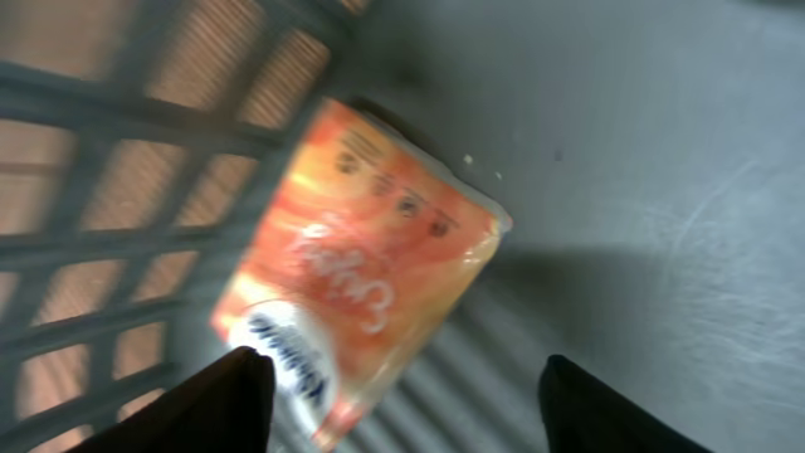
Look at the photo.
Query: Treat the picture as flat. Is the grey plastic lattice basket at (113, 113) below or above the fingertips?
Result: Above.
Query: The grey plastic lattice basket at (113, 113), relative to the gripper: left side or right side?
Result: Left.
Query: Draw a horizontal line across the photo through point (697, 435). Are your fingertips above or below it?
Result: Above.
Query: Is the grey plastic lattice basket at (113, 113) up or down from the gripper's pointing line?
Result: Up.
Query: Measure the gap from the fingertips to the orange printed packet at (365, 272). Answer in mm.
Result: Approximately 25 mm.
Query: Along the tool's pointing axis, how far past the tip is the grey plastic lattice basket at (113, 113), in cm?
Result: Approximately 0.7 cm.
